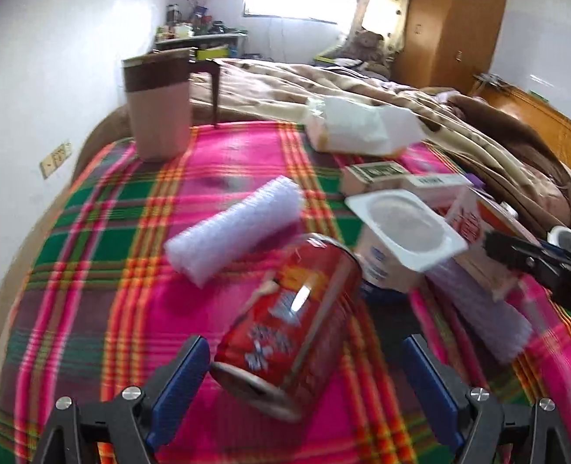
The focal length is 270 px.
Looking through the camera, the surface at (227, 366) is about 9.1 cm away.
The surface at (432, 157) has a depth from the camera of 38.5 cm.
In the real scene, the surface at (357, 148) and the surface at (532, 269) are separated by 23.9 cm, point to point.
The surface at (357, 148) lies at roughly 30.4 cm from the camera.
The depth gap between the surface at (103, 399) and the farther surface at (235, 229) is 6.5 cm.
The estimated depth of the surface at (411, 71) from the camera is 183.9 cm.
